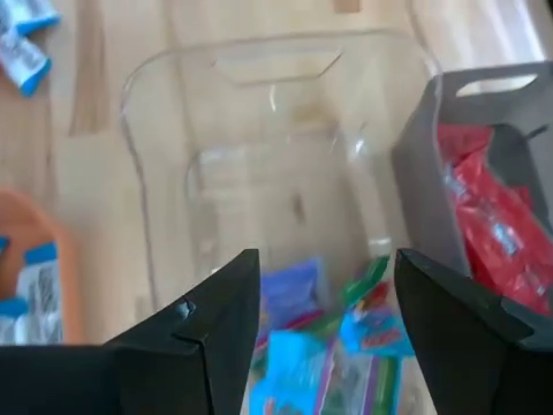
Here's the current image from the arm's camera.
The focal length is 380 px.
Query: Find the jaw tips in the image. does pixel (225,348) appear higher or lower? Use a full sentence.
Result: Pixel (225,348) is lower in the image.
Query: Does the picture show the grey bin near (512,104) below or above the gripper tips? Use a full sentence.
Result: In the picture, the grey bin near (512,104) is above the gripper tips.
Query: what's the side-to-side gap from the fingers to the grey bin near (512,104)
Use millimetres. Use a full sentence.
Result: Centering the tool tip on the grey bin near (512,104) calls for a sideways translation of 152 millimetres to the right.
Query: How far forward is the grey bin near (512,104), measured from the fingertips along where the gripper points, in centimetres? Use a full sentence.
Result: The gripper's remaining advance to be level with the grey bin near (512,104) is 20.3 centimetres.
